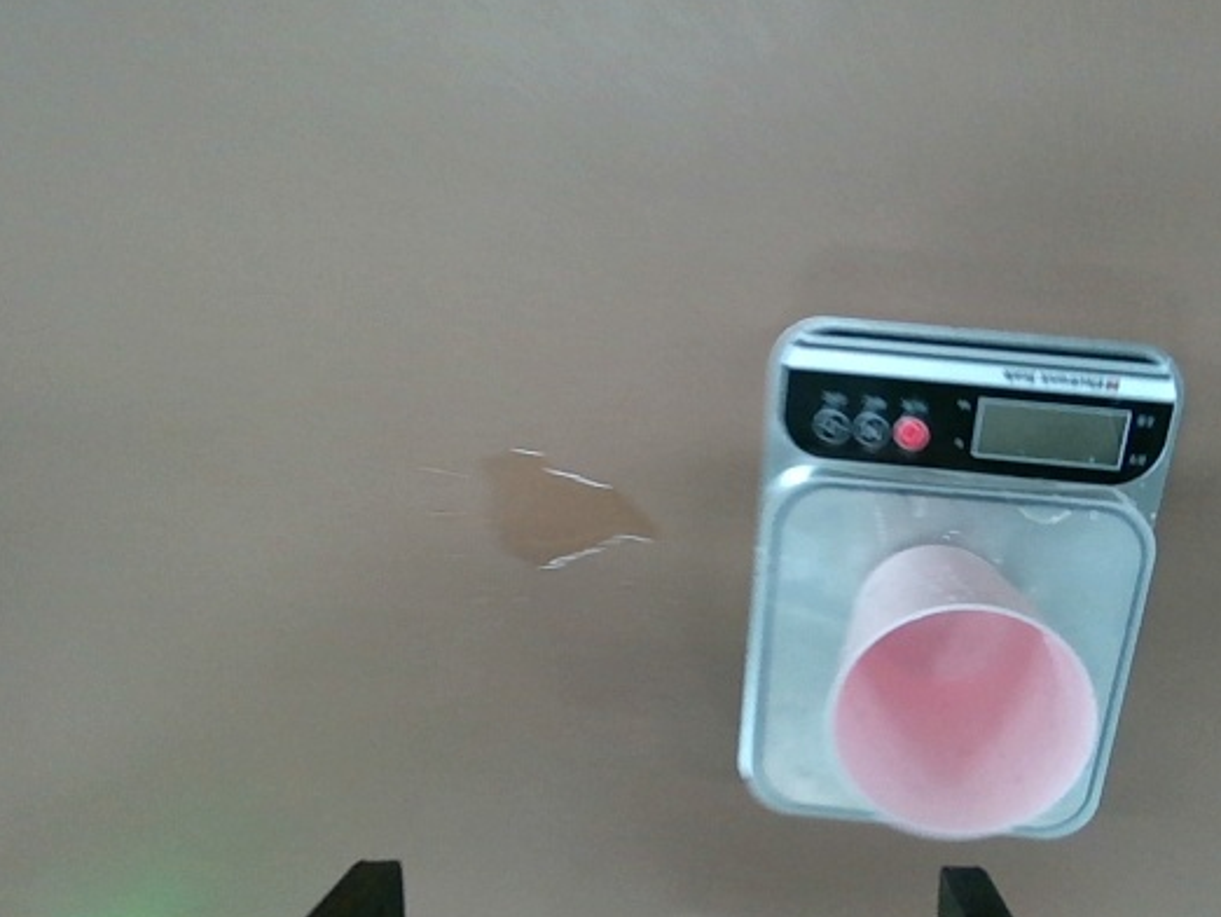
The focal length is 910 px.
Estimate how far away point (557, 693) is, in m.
0.408
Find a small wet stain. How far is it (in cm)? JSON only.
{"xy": [562, 515], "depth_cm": 37.7}
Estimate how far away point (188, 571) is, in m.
0.403
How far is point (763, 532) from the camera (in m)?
0.344
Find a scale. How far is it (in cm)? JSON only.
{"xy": [1018, 450], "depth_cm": 32.9}
